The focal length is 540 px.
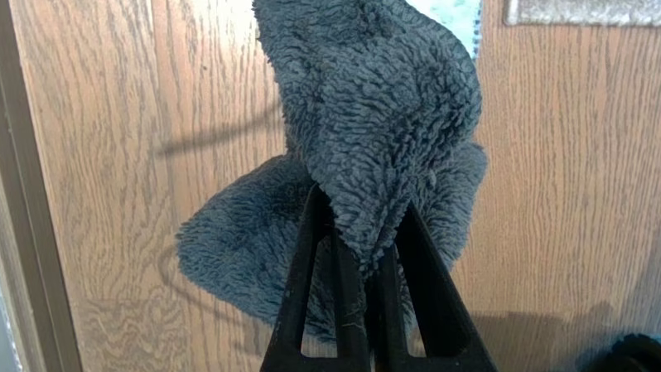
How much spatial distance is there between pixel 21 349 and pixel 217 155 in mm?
250

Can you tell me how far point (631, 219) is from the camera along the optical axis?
508 millimetres

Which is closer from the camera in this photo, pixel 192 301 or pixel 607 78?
pixel 607 78

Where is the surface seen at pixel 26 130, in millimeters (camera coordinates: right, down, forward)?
(-263, -48, 461)

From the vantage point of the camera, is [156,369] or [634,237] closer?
[634,237]

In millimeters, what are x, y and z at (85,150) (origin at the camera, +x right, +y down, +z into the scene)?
(-219, -31, 478)

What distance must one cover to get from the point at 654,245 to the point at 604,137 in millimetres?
126

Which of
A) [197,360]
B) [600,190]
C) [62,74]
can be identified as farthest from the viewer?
[197,360]

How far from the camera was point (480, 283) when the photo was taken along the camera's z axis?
0.531 m

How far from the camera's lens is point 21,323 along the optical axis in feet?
1.525

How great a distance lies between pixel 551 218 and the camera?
1.664 feet

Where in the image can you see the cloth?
(361, 79)

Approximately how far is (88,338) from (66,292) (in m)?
0.058

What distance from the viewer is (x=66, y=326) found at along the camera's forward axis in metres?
0.531

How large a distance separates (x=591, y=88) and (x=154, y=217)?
15.81 inches

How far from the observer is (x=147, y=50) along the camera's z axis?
45.0 centimetres

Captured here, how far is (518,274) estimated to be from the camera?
528 mm

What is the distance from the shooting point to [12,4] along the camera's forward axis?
434 millimetres
